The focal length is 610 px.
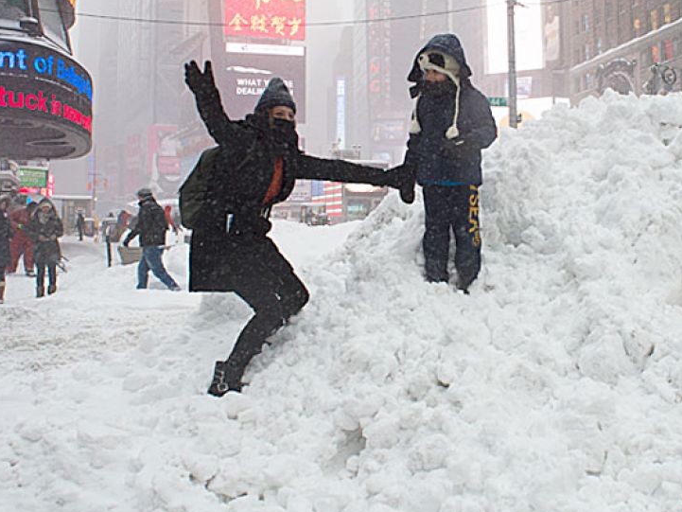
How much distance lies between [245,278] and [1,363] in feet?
11.8

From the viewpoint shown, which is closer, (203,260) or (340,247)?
(203,260)

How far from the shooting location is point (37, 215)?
10598 millimetres

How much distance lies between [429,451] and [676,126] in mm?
3589

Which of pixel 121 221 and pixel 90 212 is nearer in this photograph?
pixel 121 221

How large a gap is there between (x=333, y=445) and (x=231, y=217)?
1537 millimetres

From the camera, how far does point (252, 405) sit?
3.41m

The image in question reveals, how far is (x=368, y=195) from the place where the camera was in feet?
150

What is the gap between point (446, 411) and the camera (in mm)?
2997

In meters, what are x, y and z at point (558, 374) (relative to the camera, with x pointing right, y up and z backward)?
(1.11, -0.61, -3.23)

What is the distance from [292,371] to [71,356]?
11.5ft

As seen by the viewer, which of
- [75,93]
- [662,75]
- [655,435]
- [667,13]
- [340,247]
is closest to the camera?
[655,435]

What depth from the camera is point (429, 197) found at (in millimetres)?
4202

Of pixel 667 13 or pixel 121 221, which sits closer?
pixel 121 221

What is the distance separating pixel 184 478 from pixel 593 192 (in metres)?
3.46

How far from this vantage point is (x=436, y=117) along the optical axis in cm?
424

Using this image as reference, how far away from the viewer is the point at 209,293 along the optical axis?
5410 mm

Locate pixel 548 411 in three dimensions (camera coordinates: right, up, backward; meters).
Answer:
(0.98, -0.74, -2.99)

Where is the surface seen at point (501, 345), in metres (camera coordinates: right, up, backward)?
(0.89, -0.50, -3.47)

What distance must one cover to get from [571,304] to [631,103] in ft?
7.61

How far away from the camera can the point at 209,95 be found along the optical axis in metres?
3.54

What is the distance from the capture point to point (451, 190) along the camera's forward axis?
4.15 m

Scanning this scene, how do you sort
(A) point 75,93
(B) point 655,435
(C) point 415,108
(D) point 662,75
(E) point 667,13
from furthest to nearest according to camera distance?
(E) point 667,13, (D) point 662,75, (A) point 75,93, (C) point 415,108, (B) point 655,435
